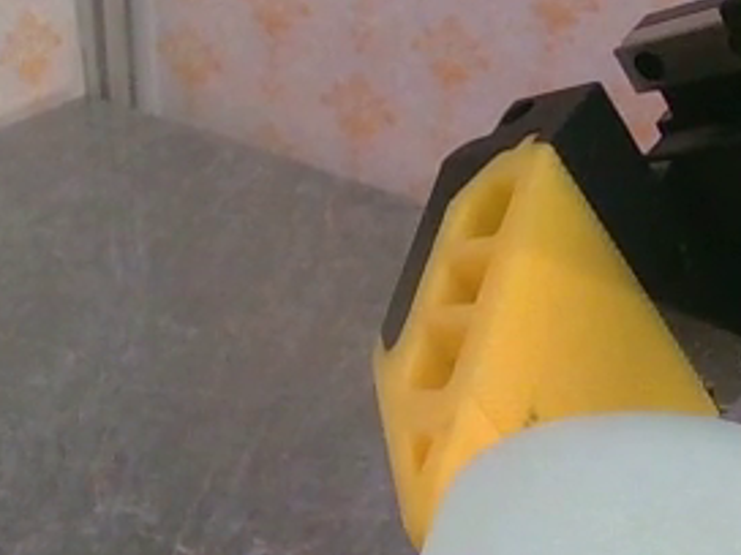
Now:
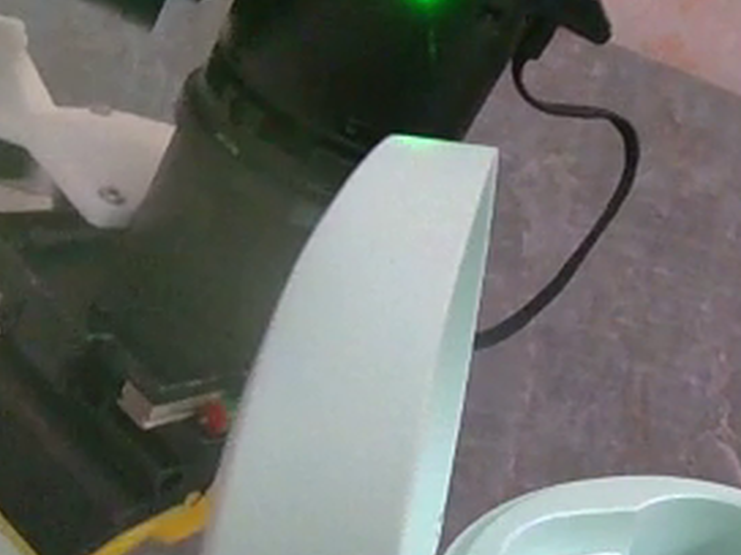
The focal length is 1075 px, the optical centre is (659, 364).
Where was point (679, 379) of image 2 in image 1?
out of view
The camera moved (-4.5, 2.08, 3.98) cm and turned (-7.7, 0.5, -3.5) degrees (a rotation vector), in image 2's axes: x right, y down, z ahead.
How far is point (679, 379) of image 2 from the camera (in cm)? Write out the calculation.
Same point in image 1: out of view, so can't triangulate
Depth ≈ 47.7 cm
